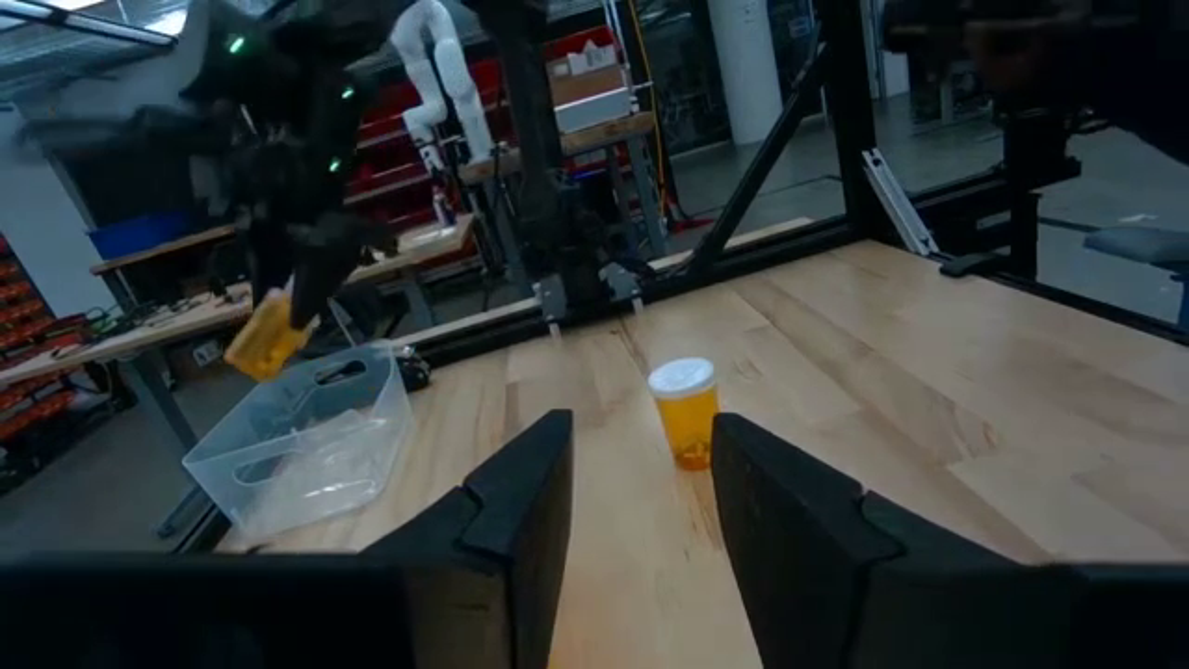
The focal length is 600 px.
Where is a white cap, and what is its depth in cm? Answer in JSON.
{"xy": [682, 378], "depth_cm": 40.1}
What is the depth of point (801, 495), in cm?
7.2
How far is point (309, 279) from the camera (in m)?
0.473
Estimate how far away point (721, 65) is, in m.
5.047
